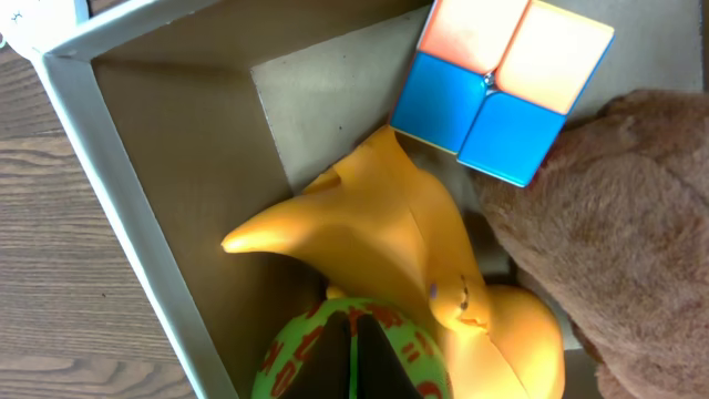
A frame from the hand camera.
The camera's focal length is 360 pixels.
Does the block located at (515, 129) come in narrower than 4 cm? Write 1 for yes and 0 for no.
1

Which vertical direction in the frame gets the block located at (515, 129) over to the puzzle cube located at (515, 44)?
up

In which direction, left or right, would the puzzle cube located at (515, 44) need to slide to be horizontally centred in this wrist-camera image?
left

